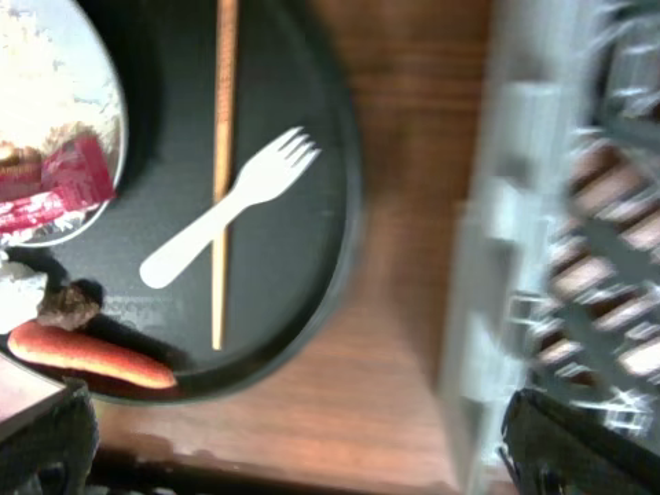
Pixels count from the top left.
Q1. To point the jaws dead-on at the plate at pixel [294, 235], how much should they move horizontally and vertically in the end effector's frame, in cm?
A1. You'd move 0.6cm to the left and 4.4cm down.

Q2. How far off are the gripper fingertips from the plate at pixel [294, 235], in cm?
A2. Close to 20.4cm.

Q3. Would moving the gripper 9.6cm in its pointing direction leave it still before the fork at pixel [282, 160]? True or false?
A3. True

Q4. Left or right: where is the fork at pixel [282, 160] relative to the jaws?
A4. Left, no doubt.

